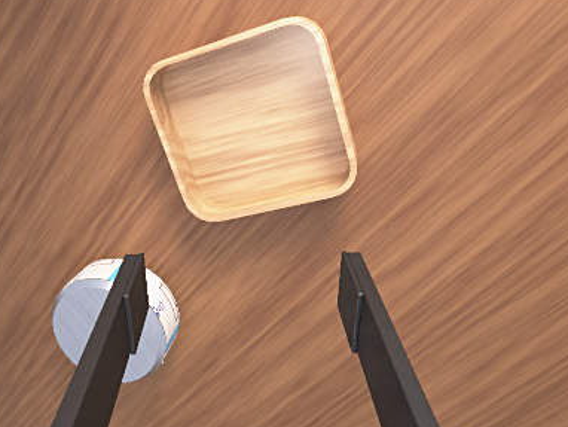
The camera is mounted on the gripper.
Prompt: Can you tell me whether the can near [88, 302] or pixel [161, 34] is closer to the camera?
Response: pixel [161, 34]

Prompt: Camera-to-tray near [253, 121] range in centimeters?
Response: 26.1cm

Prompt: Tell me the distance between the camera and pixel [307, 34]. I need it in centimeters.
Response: 23.7cm

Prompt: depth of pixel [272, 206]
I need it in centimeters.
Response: 26.1cm

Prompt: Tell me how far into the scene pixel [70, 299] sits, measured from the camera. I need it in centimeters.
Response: 29.5cm

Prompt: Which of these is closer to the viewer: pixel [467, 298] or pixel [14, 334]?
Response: pixel [467, 298]

